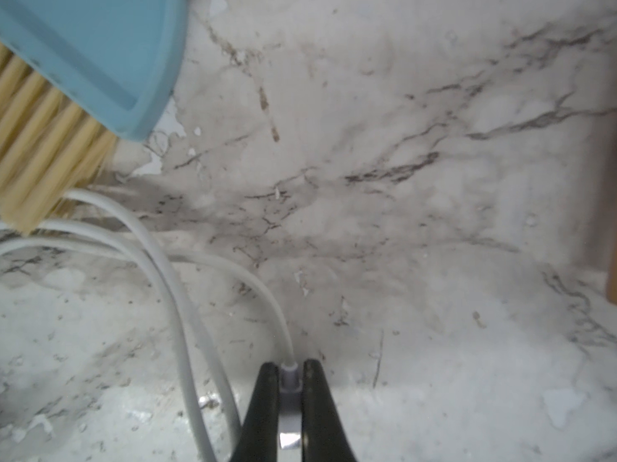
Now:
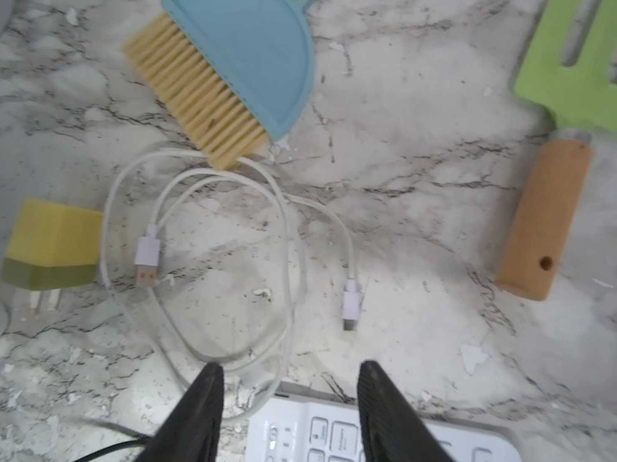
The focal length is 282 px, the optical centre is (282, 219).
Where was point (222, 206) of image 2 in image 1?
[90, 277]
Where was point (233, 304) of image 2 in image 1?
[165, 432]
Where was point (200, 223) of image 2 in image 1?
[60, 317]
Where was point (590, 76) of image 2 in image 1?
out of view
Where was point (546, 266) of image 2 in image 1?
out of view
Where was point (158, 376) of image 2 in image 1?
out of view
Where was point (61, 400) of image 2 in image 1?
out of view
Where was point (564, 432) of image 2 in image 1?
out of view
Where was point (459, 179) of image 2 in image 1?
[517, 117]
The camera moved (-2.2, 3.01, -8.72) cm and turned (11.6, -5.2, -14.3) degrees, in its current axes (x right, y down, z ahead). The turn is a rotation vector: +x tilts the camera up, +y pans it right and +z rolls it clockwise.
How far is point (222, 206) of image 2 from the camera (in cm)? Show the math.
Same point in image 1: (90, 277)
Lens distortion: small
With the camera's turn undone = (90, 277) rotated by (-11.6, 5.2, 14.3) degrees = (103, 287)
Parallax in x = 103 − 222 = -119 px
Pixels from centre = 103 − 282 = -179 px
Depth = (focal length × move right − pixels from centre × move ahead) / parallax = (282 × (-2.2) − (-179) × (-8.72)) / (-119) = (-620.4 − 1560.88) / (-119) = -2181.28 / (-119) = 18.3 cm
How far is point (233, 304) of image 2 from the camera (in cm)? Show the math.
Same point in image 1: (165, 432)
Lens distortion: small, but non-square pixels can throw off triangulation
Estimated depth ≈ 17.9 cm
